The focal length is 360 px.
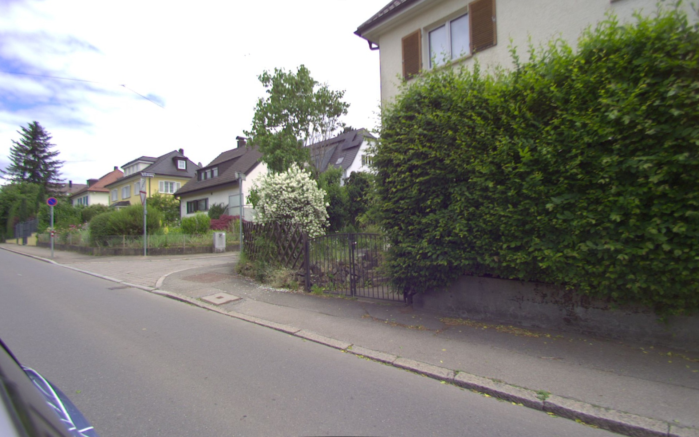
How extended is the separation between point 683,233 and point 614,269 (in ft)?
2.22

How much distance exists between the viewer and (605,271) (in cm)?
399

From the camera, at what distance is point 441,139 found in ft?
17.0

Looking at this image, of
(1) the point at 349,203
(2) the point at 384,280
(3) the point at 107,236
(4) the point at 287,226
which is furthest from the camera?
(3) the point at 107,236

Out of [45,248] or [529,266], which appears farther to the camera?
[45,248]

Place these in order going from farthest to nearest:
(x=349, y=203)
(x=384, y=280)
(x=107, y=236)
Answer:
1. (x=107, y=236)
2. (x=349, y=203)
3. (x=384, y=280)

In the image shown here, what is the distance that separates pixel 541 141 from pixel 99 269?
1699 centimetres

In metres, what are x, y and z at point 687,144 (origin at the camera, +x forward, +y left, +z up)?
(3.40, -3.21, 0.66)

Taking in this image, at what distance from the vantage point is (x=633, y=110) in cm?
363

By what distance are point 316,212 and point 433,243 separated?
12.0 ft

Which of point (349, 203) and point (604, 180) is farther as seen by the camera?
point (349, 203)

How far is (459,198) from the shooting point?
5021 millimetres

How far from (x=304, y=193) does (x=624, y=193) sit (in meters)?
6.05

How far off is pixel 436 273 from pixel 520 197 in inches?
61.5

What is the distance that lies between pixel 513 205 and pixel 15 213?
51.6 meters

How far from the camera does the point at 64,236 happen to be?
25.7 m

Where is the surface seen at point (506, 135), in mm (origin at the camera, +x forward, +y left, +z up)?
(4574, -2047, 1003)

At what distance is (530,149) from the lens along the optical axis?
4334mm

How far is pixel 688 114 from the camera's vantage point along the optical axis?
3431 mm

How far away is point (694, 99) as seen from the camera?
341 centimetres

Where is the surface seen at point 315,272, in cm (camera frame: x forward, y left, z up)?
(801, 62, -118)

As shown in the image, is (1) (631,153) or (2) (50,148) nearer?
(1) (631,153)

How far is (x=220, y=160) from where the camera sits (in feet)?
126
